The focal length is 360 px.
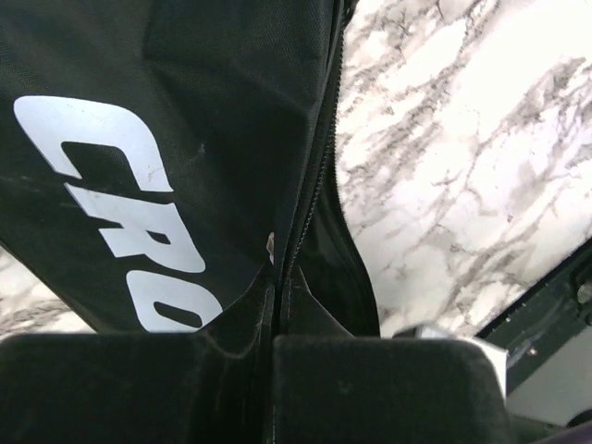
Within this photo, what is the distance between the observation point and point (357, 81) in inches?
9.75

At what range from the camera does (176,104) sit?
0.194m

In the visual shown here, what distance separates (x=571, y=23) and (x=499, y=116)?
3.76 inches

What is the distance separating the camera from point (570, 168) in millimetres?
364

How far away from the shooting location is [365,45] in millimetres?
241

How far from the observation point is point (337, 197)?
10.70 inches

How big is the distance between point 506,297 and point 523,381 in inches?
6.13

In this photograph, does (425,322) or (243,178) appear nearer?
(243,178)

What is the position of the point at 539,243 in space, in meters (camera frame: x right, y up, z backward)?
(0.260, -0.019, -0.387)

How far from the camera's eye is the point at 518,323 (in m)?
0.425

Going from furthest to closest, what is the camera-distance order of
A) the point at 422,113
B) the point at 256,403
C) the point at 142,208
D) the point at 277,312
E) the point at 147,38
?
the point at 422,113
the point at 142,208
the point at 147,38
the point at 277,312
the point at 256,403

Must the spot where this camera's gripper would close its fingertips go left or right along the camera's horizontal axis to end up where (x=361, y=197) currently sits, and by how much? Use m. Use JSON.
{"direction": "right", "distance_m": 0.055}

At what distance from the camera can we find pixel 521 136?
0.323 metres

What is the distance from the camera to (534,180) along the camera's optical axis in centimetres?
34.9

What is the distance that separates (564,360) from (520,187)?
30.3 cm

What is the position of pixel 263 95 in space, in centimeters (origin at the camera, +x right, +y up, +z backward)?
(-2.0, 7.2, -19.9)

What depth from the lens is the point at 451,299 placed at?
1.186 ft

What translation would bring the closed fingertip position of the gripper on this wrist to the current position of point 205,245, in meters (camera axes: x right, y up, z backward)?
(-0.052, 0.007, -0.078)

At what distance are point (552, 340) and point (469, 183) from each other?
28.9 centimetres

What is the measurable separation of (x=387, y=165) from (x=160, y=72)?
171 mm

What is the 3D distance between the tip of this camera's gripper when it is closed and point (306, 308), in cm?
5.4

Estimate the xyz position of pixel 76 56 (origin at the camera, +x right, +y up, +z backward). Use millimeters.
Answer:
(-107, 81, -172)

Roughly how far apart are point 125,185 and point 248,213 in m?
0.071

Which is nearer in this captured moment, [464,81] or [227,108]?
[227,108]

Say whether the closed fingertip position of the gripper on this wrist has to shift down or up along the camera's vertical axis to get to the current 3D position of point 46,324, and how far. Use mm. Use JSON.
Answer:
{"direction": "down", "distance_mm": 42}

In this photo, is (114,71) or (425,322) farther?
(425,322)

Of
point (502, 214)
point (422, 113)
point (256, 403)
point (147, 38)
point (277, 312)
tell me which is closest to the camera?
point (256, 403)
